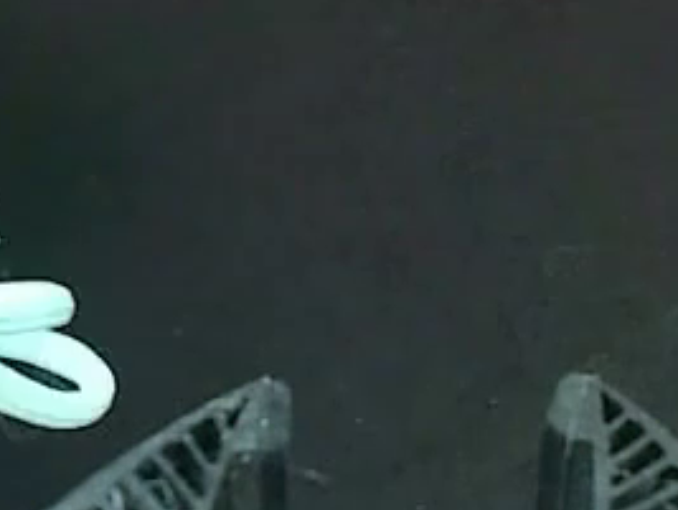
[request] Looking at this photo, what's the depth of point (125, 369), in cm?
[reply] 31.8 centimetres, roughly.
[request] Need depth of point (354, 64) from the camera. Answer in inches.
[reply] About 13.1 inches.
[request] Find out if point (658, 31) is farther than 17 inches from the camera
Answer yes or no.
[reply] No
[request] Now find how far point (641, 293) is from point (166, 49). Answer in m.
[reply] Somewhere around 0.154 metres.
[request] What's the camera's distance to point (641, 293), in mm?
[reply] Approximately 308 millimetres.
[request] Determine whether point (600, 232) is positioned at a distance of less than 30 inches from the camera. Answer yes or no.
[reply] Yes
